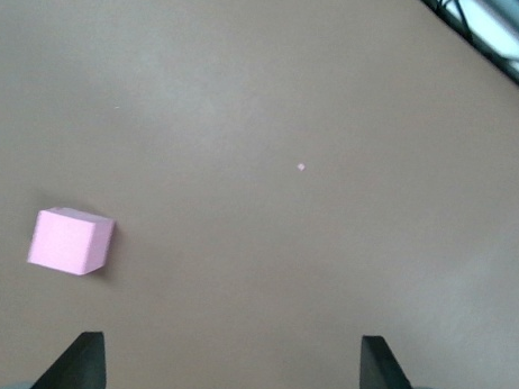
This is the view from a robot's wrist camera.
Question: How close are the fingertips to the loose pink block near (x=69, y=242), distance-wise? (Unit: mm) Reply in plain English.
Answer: The Euclidean distance from the gripper fingertips to the loose pink block near (x=69, y=242) is 368 mm.

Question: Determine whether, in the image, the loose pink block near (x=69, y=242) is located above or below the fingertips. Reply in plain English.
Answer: The loose pink block near (x=69, y=242) appears above the fingertips in the image.

